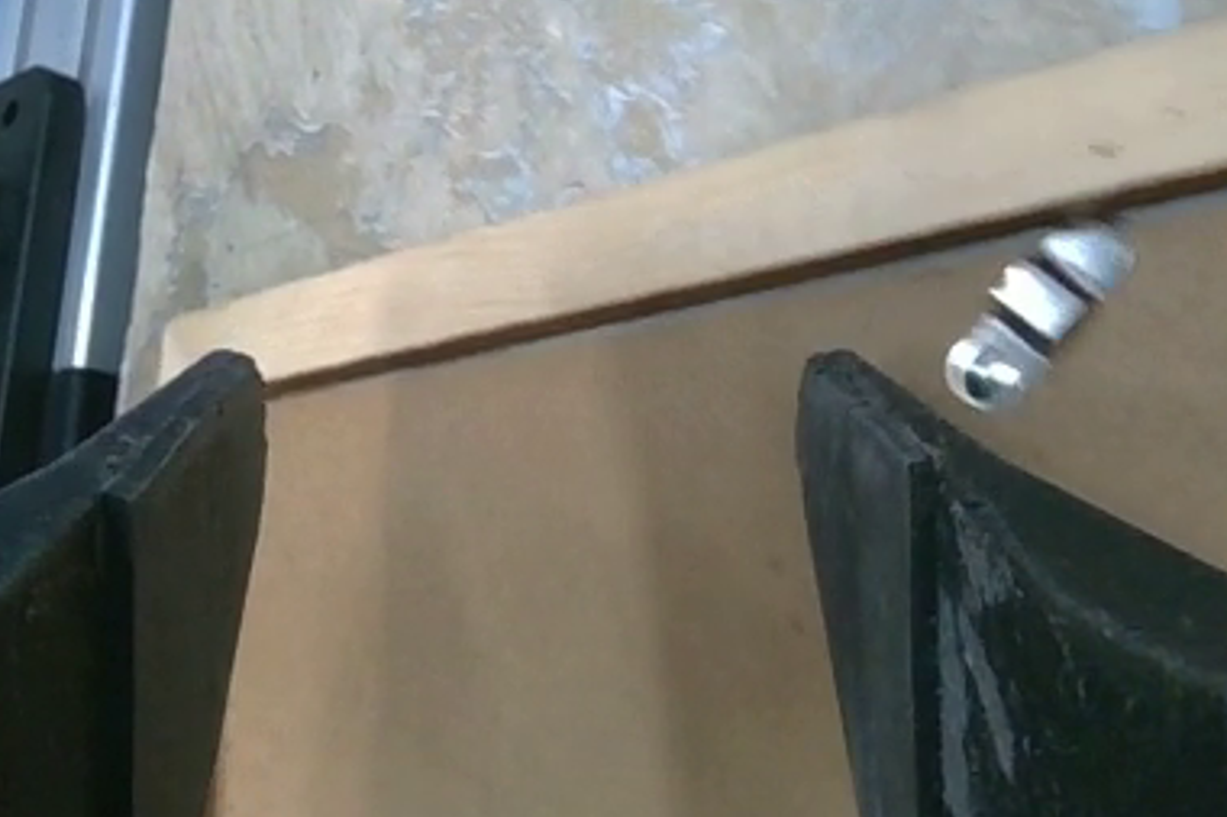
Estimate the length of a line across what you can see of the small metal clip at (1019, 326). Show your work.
True span ≈ 2.4 cm
Endpoints: (959, 398), (1105, 226)
Apparent span = sqrt((1105 - 959)^2 + (398 - 226)^2) = 226 px
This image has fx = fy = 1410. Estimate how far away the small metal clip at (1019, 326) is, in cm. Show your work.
Distance = focal length * true span / apparent span = 1410 * 2.4 / 226 = 15.0 cm
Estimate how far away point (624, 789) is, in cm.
16.7
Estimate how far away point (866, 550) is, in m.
0.121
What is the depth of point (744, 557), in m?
0.164
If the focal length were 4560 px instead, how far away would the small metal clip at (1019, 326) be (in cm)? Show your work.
Distance = focal length * true span / apparent span = 4560 * 2.4 / 226 = 48.4 cm
